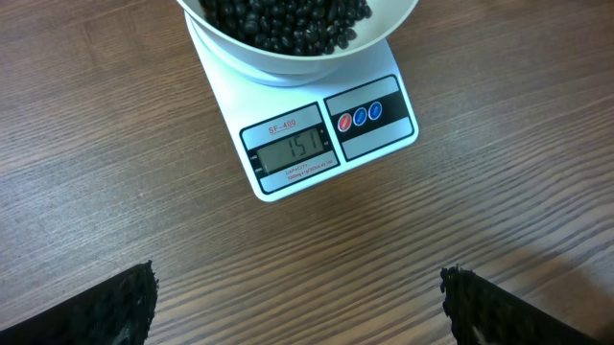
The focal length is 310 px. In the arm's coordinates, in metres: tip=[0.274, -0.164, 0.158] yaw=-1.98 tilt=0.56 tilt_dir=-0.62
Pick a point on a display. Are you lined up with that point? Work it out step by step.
Display: at (299, 147)
Going straight down, the gripper lands at: (279, 231)
Offset right in the image ≈ 0.015 m
Offset up in the image ≈ 0.069 m
Image right, in the arm's axes = (cos(yaw), sin(yaw)) = (cos(-1.98), sin(-1.98)) = (-0.398, -0.917)
Image up, in the arm's axes = (-sin(yaw), cos(yaw)) = (0.917, -0.398)
Move = offset right × image right + offset up × image up = 0.015 × (-0.398, -0.917) + 0.069 × (0.917, -0.398) = (0.057, -0.041) m
Target = tip + move = (0.274, -0.164) + (0.057, -0.041) = (0.331, -0.205) m
Length of the move = √(0.057² + (-0.041)²) = 0.070 m
Lined up (within 0.02 m)? 0.070 ≥ 0.02, so no
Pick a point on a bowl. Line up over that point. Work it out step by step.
Bowl: at (327, 62)
Going straight down, the gripper lands at: (279, 231)
Offset right in the image ≈ 0.022 m
Offset up in the image ≈ 0.107 m
Image right, in the arm's axes = (cos(yaw), sin(yaw)) = (cos(-1.98), sin(-1.98)) = (-0.398, -0.917)
Image up, in the arm's axes = (-sin(yaw), cos(yaw)) = (0.917, -0.398)
Move = offset right × image right + offset up × image up = 0.022 × (-0.398, -0.917) + 0.107 × (0.917, -0.398) = (0.089, -0.063) m
Target = tip + move = (0.274, -0.164) + (0.089, -0.063) = (0.363, -0.227) m
Length of the move = √(0.089² + (-0.063)²) = 0.109 m
Lined up to begin with (within 0.02 m)? 0.109 ≥ 0.02, so no
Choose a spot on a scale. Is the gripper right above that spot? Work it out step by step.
Scale: at (314, 124)
Going straight down, the gripper lands at: (279, 231)
Offset right in the image ≈ 0.026 m
Offset up in the image ≈ 0.088 m
Image right, in the arm's axes = (cos(yaw), sin(yaw)) = (cos(-1.98), sin(-1.98)) = (-0.398, -0.917)
Image up, in the arm's axes = (-sin(yaw), cos(yaw)) = (0.917, -0.398)
Move = offset right × image right + offset up × image up = 0.026 × (-0.398, -0.917) + 0.088 × (0.917, -0.398) = (0.070, -0.059) m
Target = tip + move = (0.274, -0.164) + (0.070, -0.059) = (0.344, -0.223) m
Length of the move = √(0.070² + (-0.059)²) = 0.092 m
Lined up (within 0.02 m)? 0.092 ≥ 0.02, so no
